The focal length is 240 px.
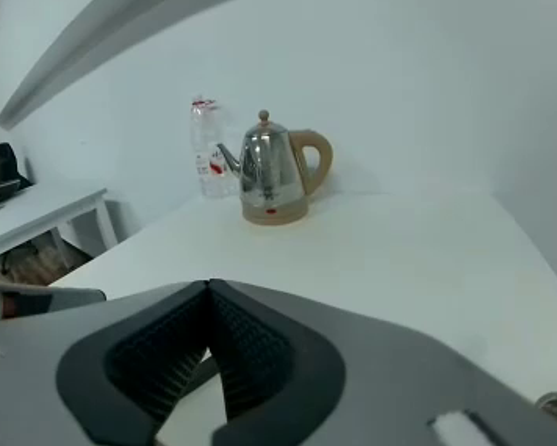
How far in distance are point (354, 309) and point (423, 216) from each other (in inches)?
10.60

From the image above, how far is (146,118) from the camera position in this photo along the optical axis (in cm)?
69.5

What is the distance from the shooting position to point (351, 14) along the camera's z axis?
1.294ft

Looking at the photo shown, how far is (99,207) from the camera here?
2.933 ft

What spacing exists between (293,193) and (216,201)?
250mm

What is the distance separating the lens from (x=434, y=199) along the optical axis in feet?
1.699

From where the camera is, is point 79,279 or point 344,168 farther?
point 344,168

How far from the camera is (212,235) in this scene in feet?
1.635

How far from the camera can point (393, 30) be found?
0.390m

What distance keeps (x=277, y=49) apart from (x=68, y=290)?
60.3 centimetres

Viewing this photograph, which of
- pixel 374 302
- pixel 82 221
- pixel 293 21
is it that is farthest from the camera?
pixel 82 221

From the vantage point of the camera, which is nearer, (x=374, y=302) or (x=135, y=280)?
(x=374, y=302)

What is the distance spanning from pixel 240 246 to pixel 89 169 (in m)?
1.100

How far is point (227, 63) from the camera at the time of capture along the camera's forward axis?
52.4cm

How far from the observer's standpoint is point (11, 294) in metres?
0.103

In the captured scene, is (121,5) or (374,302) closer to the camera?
(374,302)

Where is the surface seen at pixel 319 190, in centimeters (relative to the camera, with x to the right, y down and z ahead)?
(10.9, -8.3, 62.7)

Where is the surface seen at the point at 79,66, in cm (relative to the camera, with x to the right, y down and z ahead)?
(-90.0, -70.0, 67.7)

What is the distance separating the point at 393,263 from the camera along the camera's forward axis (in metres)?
0.378

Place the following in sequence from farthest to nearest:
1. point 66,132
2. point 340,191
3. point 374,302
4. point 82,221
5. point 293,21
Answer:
point 82,221 → point 66,132 → point 340,191 → point 293,21 → point 374,302

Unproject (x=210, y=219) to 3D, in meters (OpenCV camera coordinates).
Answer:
(-0.161, -0.004, 0.557)

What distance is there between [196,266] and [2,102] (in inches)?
89.90

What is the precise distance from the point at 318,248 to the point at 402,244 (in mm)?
145
